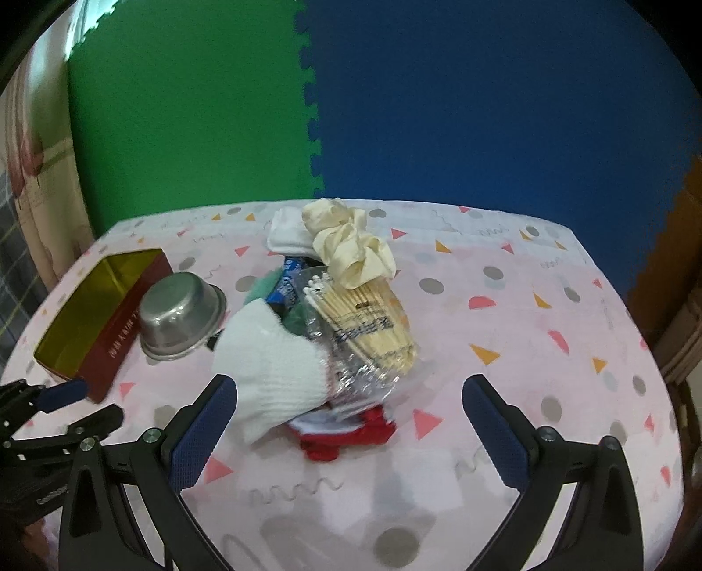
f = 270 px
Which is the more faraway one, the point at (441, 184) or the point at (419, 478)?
Probably the point at (441, 184).
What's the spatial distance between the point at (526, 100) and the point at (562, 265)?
The distance is about 31.3 centimetres.
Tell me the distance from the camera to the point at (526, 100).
About 31.5 centimetres from the camera.
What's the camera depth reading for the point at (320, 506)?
It's about 15.0 centimetres away.
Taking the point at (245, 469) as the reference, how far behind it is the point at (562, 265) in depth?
Around 19.0 centimetres, I think.
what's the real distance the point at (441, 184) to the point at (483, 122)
Just about 15.5 centimetres.
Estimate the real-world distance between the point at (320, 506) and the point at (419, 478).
Around 7.5 centimetres, point to point.
